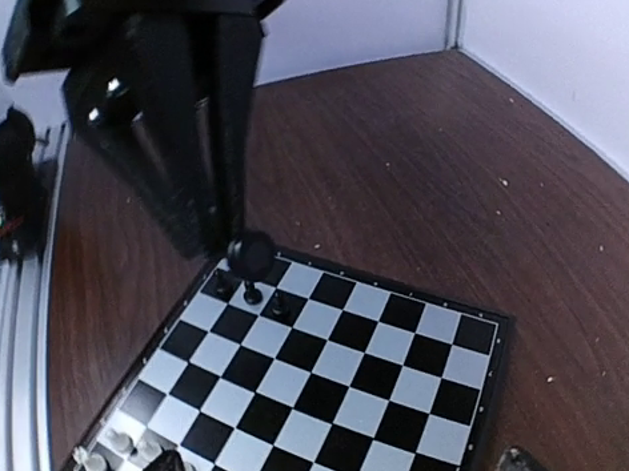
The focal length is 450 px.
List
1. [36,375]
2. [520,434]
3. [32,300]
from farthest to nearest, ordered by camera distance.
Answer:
[32,300], [36,375], [520,434]

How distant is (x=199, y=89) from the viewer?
146mm

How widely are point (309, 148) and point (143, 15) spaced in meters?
0.454

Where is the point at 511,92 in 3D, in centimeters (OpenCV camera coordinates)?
(31.2, -23.0, 65.0)

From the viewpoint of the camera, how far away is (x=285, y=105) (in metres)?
0.644

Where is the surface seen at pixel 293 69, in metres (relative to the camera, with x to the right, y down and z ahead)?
(-0.038, -0.290, 0.757)

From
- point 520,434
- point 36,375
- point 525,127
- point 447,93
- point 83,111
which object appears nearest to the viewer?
point 83,111

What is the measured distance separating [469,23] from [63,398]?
2.826ft

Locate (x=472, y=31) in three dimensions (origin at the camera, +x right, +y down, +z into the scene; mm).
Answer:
(296, -389, 762)

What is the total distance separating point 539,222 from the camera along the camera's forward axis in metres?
0.450

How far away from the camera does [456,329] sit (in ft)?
1.152

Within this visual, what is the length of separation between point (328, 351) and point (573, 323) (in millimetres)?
225

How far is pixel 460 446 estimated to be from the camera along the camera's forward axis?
0.284 meters

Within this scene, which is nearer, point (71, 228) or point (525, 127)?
point (71, 228)

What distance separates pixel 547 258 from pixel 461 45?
1.863 ft

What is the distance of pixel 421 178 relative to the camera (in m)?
0.511

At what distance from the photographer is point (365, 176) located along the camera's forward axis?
0.520m

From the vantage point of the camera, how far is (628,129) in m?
0.497

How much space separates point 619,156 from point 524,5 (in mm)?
287

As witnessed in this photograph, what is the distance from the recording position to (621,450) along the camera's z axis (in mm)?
272

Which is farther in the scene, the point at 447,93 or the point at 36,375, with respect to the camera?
the point at 447,93

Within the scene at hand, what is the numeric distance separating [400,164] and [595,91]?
31.8 cm

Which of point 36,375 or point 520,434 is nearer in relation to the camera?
point 520,434
